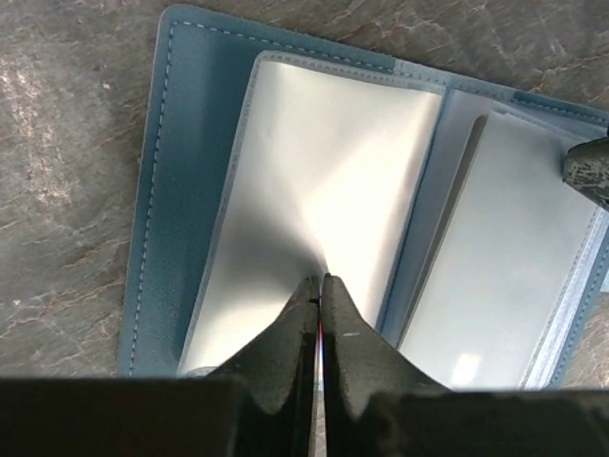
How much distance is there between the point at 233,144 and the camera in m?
0.136

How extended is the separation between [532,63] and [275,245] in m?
0.094

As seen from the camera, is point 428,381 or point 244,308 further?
point 244,308

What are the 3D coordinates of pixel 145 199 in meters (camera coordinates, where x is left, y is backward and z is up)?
(0.041, -0.137, 0.008)

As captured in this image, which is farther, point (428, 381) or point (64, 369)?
point (64, 369)

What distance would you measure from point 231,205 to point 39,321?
60 millimetres

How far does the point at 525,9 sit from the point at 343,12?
56mm

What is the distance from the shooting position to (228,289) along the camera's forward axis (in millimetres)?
146

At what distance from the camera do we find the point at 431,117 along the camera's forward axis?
0.142m

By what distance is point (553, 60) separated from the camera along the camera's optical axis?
0.505ft

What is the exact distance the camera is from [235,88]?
132 millimetres

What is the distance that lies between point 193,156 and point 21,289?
56mm

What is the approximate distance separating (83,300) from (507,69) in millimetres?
136

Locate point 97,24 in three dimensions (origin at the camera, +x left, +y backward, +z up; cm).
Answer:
(4.7, -12.1, 4.7)

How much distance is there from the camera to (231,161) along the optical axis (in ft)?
0.447

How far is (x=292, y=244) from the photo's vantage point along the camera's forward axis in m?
0.144

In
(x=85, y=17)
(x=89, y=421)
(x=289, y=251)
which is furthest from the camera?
(x=289, y=251)

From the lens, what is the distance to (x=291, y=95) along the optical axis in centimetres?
12.9

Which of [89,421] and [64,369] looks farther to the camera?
[64,369]

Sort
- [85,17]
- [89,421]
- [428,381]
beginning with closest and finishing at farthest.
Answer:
1. [89,421]
2. [428,381]
3. [85,17]

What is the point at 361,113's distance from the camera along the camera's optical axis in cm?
13.5

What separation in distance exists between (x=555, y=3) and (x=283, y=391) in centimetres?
13.8

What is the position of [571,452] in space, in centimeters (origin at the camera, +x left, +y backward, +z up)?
(-1.6, -3.1, -1.4)
